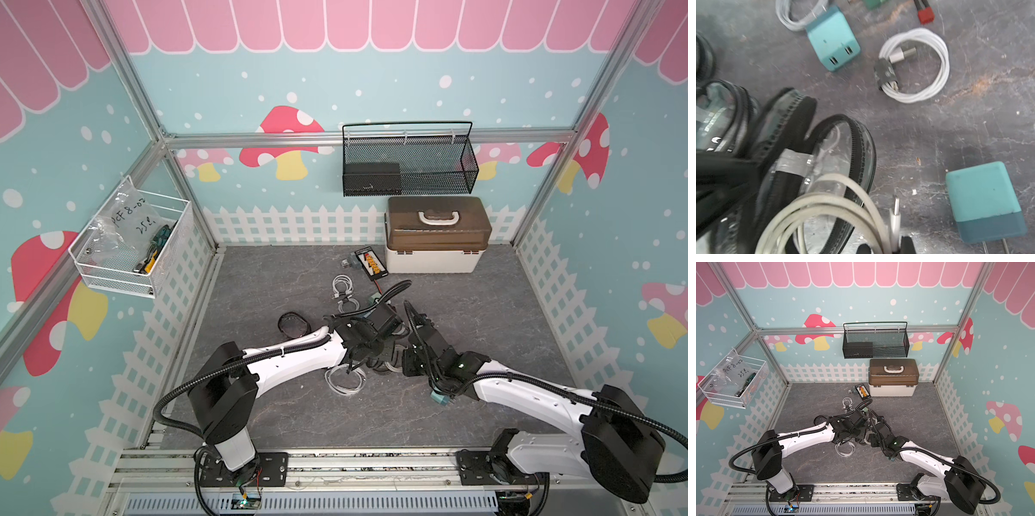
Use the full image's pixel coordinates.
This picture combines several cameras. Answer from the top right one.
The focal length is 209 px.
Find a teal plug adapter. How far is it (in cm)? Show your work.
Position in the image: (985, 201)
Opposite edges: (956, 223), (1019, 205)
Apparent size = √((1019 - 956)² + (223 - 205)²) = 66 px
True size ≈ 4.2 cm
Distance = focal length · true size / apparent size = 209 · 4.2 / 66 = 13.3 cm
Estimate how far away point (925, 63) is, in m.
0.201
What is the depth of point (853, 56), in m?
0.221
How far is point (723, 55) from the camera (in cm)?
27.7
